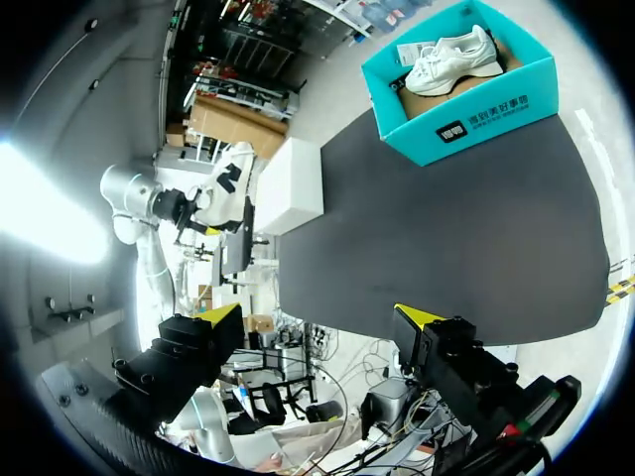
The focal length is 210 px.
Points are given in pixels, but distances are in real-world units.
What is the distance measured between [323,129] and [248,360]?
2852 mm

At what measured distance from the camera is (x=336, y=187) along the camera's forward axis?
0.72 m

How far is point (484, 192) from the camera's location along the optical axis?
315mm

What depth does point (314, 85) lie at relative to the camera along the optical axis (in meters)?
2.72

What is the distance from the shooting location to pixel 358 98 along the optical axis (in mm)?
1824

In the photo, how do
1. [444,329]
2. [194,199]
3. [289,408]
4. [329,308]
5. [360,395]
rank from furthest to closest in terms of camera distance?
[289,408], [360,395], [329,308], [194,199], [444,329]

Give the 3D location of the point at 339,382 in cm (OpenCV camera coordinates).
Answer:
(18.8, 136.4, 157.3)

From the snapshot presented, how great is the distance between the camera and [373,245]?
558 millimetres

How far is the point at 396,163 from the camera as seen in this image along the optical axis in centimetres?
51.3

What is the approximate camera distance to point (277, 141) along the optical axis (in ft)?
11.11

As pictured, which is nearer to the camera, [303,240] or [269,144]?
[303,240]

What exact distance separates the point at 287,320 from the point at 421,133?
2.34 metres

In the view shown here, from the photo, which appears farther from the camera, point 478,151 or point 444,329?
point 478,151

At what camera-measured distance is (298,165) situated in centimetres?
74.6

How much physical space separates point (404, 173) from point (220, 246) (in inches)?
105.29

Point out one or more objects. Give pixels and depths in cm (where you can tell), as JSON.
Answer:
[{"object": "white box", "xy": [298, 183], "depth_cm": 72.6}, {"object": "shoebox", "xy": [456, 94]}]

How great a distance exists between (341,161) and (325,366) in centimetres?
188.2

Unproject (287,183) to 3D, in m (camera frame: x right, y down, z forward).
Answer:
(-0.114, -0.177, 0.724)
